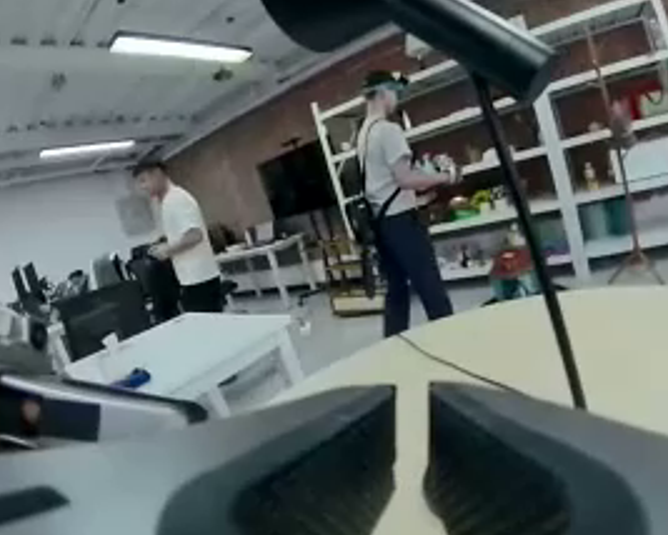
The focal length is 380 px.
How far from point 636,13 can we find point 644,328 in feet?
9.279

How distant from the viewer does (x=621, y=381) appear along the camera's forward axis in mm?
419

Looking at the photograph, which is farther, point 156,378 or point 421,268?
point 421,268

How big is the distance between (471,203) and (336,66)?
215.7 cm

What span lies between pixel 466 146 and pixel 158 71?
121.46 inches

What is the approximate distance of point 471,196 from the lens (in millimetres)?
3200

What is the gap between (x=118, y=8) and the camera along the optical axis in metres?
2.302

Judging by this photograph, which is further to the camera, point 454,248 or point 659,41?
point 454,248

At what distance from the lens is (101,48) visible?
2.750 metres

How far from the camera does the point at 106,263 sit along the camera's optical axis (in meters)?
3.755

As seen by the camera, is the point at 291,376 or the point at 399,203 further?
the point at 399,203

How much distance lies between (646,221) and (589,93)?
1.153 m

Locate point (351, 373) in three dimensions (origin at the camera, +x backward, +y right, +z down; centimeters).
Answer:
(-77.8, 3.2, 21.7)

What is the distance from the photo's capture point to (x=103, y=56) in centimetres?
281.8

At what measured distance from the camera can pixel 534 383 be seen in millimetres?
509

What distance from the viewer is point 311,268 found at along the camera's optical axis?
15.428 ft

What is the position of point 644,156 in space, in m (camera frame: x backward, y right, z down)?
(-1.884, 2.023, -0.685)

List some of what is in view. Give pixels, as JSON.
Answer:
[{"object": "stem", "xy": [551, 291]}]
